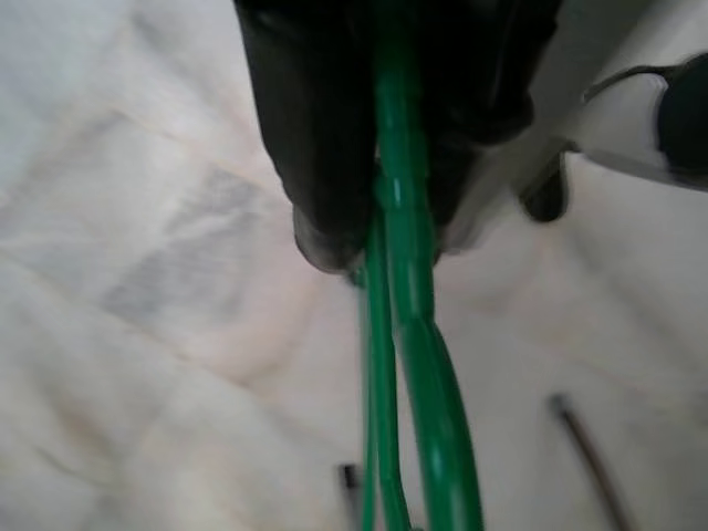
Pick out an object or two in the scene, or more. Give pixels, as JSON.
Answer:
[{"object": "green hanger", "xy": [415, 366]}]

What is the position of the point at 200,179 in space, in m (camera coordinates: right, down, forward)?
(-0.209, -0.130, 0.588)

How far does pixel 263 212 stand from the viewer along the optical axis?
23.30 inches

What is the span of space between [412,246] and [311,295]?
1.765 ft

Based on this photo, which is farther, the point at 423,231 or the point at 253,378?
the point at 253,378

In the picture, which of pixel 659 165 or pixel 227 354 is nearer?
pixel 659 165

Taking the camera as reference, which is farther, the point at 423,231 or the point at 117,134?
the point at 117,134

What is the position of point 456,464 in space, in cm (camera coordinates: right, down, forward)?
(1.4, 2.6, 6.1)

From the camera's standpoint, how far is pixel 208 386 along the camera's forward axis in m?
0.591

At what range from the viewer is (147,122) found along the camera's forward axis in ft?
1.911

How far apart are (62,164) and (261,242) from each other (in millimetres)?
287

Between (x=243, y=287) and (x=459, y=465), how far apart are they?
21.89 inches

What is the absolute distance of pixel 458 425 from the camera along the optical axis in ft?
0.200

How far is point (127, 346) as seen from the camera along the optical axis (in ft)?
1.934

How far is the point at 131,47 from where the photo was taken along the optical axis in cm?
58.2

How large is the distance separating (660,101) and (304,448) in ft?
1.750

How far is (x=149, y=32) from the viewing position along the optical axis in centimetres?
58.3

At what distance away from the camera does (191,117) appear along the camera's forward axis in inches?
23.00
